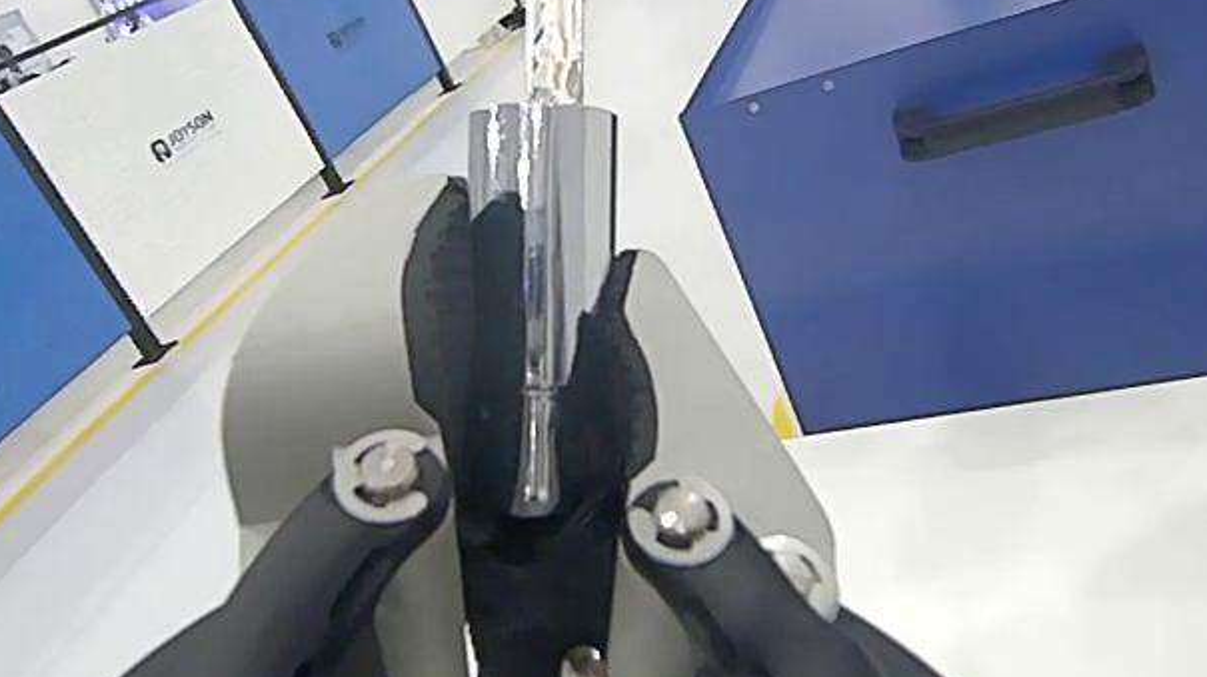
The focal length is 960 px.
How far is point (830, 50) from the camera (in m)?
0.65
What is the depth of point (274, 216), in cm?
443.0
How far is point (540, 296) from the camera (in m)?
0.12
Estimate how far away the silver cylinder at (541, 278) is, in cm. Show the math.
Actual span ≈ 5.1 cm
Endpoints: (541, 102), (541, 514)
Span in the image = 514 - 102 = 412 px
Depth = focal length × actual span / span in the image = 960 × 5.1 / 412 = 11.9 cm
